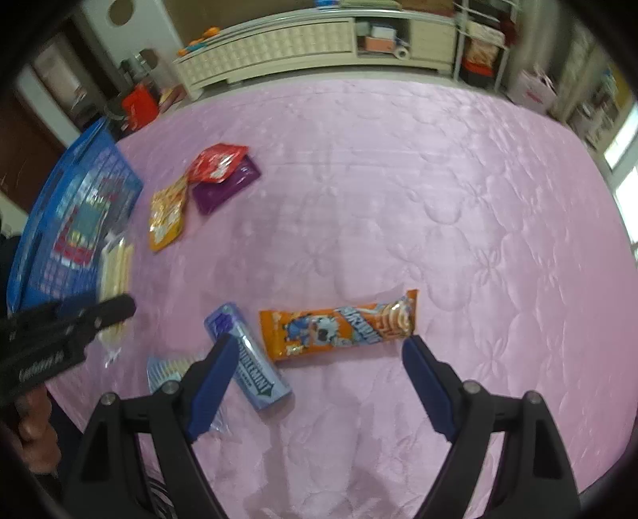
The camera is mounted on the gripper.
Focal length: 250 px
The cracker packet seen at (x=116, y=272) has a depth from the camera of one hundred thirty-eight millimetres.
From the lens, the orange snack bar seen at (x=339, y=327) is about one hundred fifty-four millimetres away.
By my estimate, the spot at (x=502, y=341) is one hundred forty-six millimetres from the camera.
The range from the camera to the purple gum pack seen at (x=247, y=355) is one hundred fifty-three millimetres.
